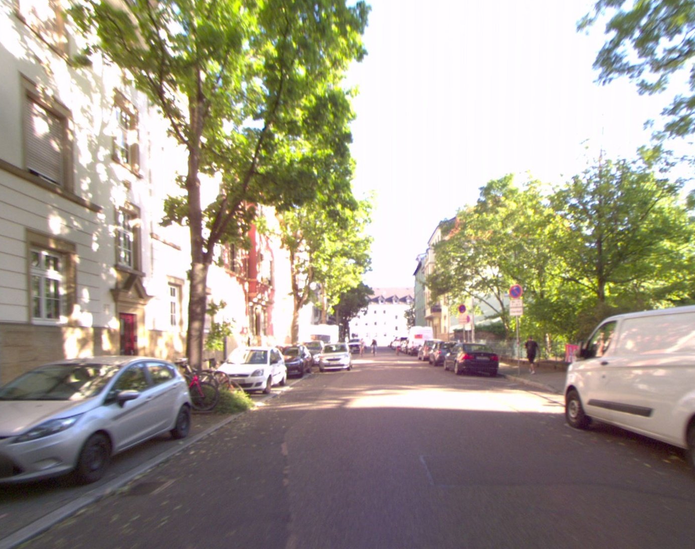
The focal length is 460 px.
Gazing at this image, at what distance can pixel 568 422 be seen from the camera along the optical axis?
7.56 m

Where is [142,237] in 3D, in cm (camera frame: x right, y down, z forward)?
(-625, -103, 1498)

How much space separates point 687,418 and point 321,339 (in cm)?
3207

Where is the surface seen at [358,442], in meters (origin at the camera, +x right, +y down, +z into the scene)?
(0.19, 2.71, 7.06)

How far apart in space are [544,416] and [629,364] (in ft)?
12.0

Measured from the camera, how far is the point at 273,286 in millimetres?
30707

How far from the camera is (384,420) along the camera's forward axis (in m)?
8.92

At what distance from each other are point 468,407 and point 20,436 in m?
8.54

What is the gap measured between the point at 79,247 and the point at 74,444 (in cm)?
789

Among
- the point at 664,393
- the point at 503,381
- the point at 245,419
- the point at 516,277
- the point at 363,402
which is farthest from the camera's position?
the point at 516,277

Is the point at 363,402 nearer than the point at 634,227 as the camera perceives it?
Yes

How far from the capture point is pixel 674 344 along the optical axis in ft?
16.7

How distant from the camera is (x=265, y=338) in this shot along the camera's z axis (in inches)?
1162

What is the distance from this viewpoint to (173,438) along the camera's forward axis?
7.47 meters

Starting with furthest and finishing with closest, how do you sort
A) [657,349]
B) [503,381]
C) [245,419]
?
1. [503,381]
2. [245,419]
3. [657,349]

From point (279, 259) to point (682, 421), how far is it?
32348mm

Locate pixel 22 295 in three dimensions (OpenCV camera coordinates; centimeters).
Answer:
(-651, 49, 983)

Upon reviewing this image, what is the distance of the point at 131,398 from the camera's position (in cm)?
697

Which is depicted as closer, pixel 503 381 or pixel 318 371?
pixel 503 381

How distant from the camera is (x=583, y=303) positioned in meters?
19.7

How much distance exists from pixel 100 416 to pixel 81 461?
0.76 metres

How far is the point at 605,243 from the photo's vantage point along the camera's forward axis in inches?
742

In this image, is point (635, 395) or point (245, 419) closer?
point (635, 395)
